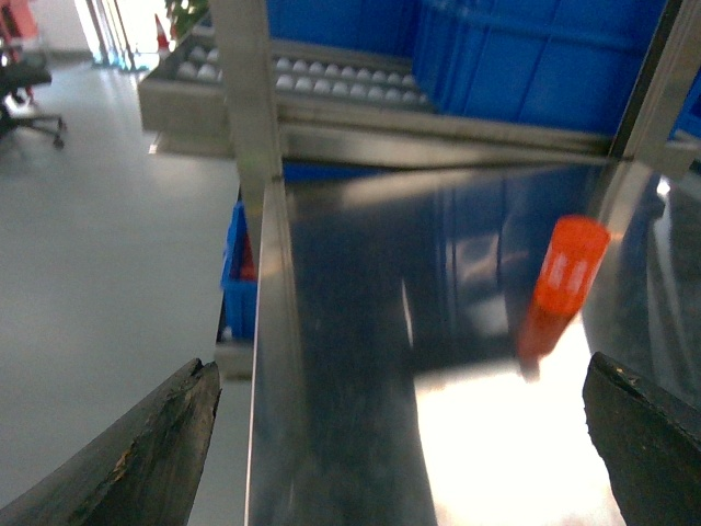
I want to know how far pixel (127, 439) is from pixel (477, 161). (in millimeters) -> 735 mm.
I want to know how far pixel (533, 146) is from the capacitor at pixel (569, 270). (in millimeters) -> 435 mm.
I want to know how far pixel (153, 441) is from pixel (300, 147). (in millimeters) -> 629 mm.
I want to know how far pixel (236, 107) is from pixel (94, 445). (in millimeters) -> 595 mm.
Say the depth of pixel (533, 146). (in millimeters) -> 759 mm.
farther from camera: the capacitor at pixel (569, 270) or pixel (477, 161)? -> Pixel (477, 161).
